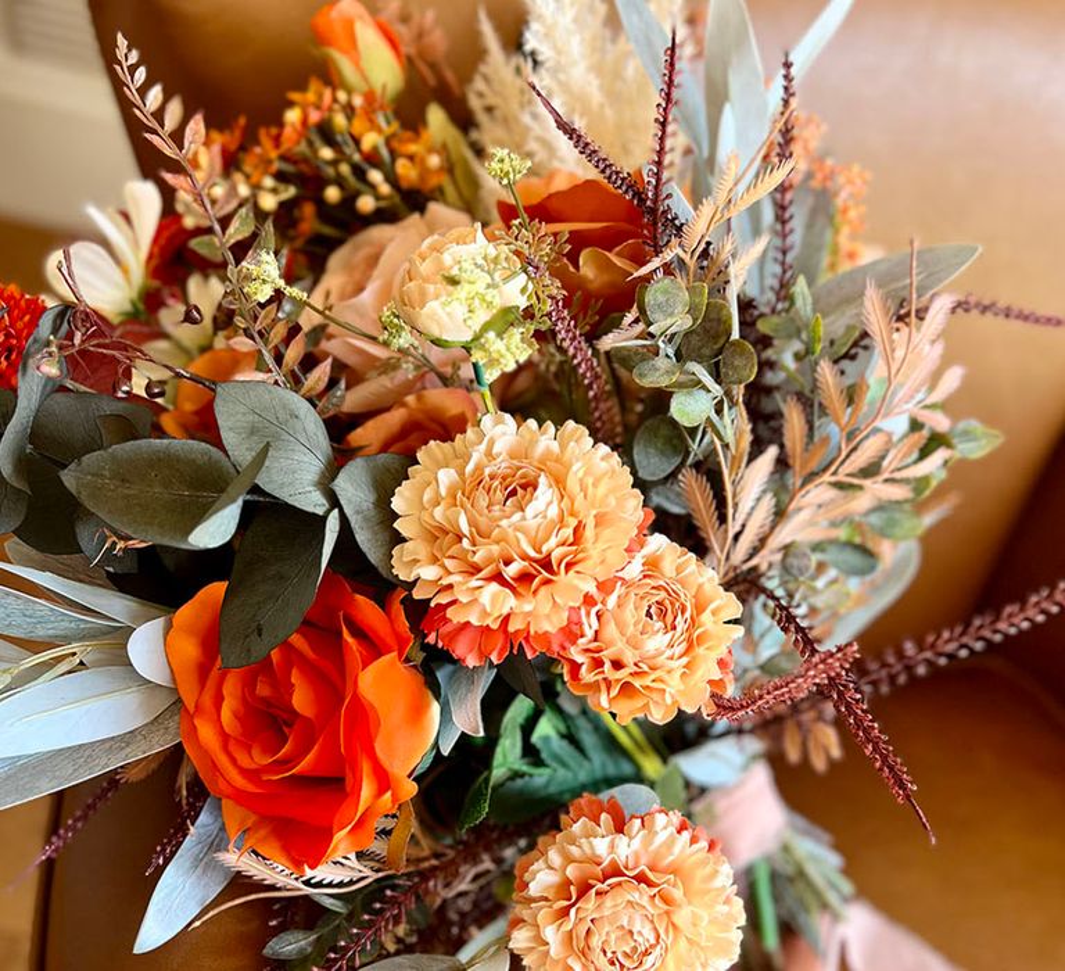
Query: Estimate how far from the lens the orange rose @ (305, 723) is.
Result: 52.6 cm
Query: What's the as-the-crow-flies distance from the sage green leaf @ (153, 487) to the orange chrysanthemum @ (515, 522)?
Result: 12.3 cm
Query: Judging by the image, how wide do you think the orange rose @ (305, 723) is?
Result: 8.4 cm
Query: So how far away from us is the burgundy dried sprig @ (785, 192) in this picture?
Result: 61.1 cm
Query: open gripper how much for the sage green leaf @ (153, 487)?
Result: 3.4 cm
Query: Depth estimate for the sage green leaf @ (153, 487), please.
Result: 50.7 cm
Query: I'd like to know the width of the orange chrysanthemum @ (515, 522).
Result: 8.1 cm
